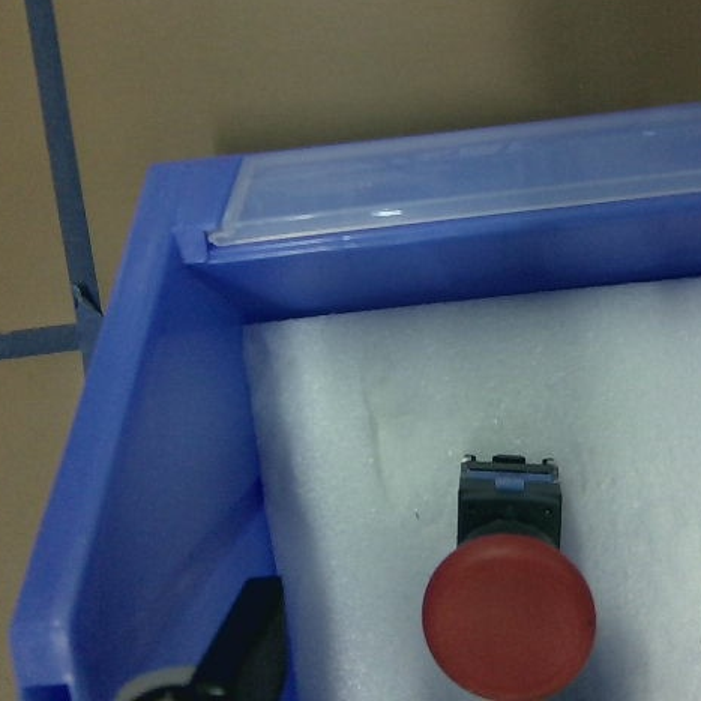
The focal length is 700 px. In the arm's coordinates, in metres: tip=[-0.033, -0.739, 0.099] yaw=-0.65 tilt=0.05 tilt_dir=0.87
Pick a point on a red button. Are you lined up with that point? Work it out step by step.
Red button: at (509, 617)
Where the gripper would land: (491, 593)
Gap right in the picture ≈ 0.003 m
Gap up in the picture ≈ -0.003 m
Picture right, in the arm's axes = (cos(yaw), sin(yaw)) = (cos(-0.65), sin(-0.65)) = (0.796, -0.605)
Picture up, in the arm's axes = (-sin(yaw), cos(yaw)) = (0.605, 0.796)
Move = gap right * picture right + gap up * picture up = 0.003 * (0.796, -0.605) + (-0.003) * (0.605, 0.796) = (0.001, -0.004) m
Goal = tip + move = (-0.033, -0.739) + (0.001, -0.004) = (-0.032, -0.743) m
Distance to move = sqrt(0.001^2 + (-0.004)^2) = 0.004 m
Lined up (within 0.02 m)? 0.004 < 0.02, so yes
